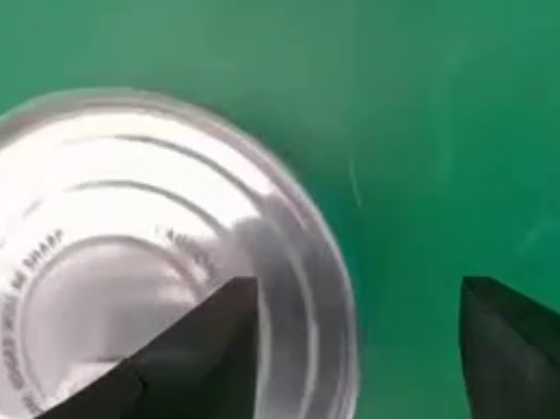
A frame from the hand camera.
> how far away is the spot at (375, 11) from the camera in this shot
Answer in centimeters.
14.2 cm
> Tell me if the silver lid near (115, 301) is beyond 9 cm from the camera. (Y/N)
Y
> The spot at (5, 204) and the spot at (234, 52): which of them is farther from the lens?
the spot at (234, 52)
